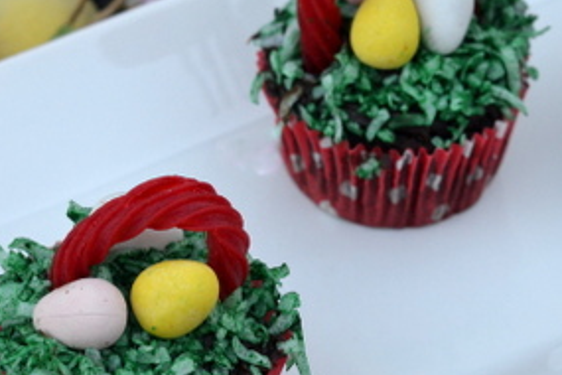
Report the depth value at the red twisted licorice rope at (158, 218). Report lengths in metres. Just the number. 0.538
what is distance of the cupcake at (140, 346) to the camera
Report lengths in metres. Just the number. 0.536
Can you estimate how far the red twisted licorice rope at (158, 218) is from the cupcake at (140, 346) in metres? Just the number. 0.029
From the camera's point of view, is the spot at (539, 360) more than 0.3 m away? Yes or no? Yes
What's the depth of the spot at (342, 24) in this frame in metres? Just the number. 0.614
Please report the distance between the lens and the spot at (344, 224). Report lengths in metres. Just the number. 0.637
